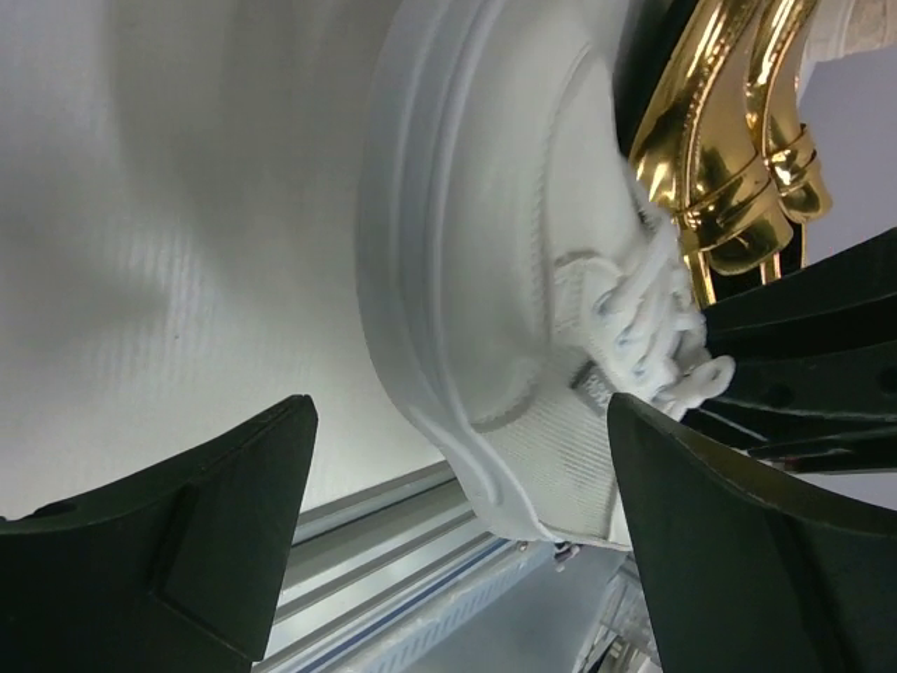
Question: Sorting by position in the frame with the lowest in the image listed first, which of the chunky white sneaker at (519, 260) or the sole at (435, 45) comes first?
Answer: The chunky white sneaker.

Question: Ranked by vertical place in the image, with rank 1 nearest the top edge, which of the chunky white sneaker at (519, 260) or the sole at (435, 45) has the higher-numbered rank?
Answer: The chunky white sneaker.

